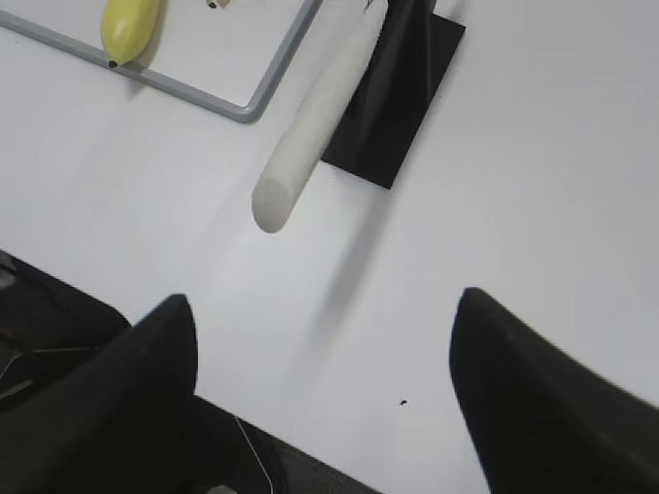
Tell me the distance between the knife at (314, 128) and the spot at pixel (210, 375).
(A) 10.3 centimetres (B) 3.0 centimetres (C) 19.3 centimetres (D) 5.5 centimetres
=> (C)
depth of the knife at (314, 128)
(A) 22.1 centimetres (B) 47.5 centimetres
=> (A)
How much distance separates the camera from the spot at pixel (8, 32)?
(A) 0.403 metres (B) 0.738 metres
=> (A)
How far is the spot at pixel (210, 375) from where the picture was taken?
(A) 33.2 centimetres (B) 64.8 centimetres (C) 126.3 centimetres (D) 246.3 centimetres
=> (A)
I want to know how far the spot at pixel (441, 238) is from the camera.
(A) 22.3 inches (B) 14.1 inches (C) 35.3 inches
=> (B)
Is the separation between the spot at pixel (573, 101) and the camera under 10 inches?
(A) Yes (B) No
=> (B)
